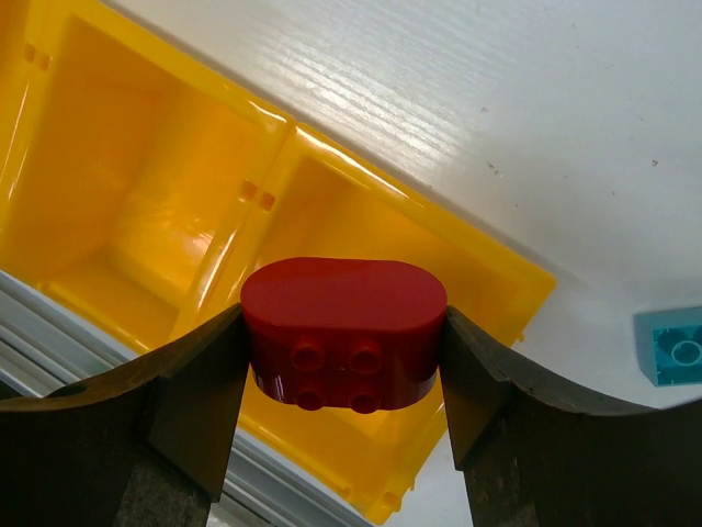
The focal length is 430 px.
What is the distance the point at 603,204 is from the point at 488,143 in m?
0.067

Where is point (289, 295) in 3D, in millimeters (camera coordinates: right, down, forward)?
(-22, 11, 131)

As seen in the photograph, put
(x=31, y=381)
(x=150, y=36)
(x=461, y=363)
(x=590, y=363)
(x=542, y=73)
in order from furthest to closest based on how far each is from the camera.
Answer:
(x=31, y=381), (x=590, y=363), (x=542, y=73), (x=150, y=36), (x=461, y=363)

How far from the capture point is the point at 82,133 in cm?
22.0

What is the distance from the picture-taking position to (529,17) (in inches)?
8.35

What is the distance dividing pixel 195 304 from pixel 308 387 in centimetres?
9.4

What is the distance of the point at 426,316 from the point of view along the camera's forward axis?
0.123m

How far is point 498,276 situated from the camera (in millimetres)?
180

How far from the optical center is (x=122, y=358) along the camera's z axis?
32.2cm

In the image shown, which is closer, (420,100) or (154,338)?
(420,100)

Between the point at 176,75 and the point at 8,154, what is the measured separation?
97 millimetres

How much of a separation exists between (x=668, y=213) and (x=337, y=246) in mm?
175

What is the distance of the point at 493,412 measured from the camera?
8.4 cm

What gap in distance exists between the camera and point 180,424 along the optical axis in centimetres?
9.0

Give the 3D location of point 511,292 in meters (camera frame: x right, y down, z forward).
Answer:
(0.059, 0.013, 0.167)

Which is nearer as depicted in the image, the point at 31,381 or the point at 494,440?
the point at 494,440

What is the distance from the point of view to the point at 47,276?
254 mm
